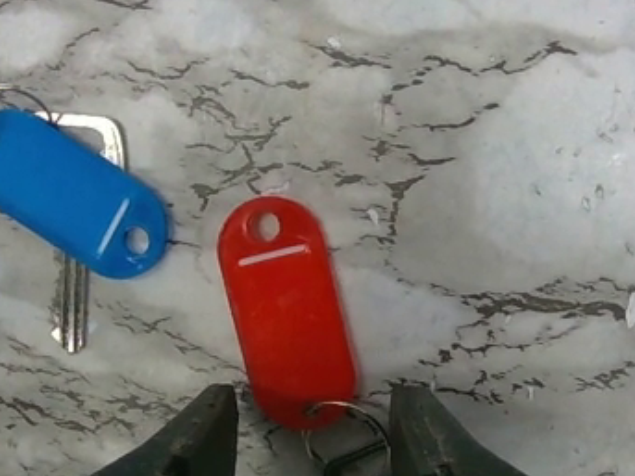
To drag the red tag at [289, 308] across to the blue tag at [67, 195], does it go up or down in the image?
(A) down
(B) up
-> (B)
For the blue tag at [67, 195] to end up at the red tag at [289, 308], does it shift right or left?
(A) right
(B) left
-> (A)
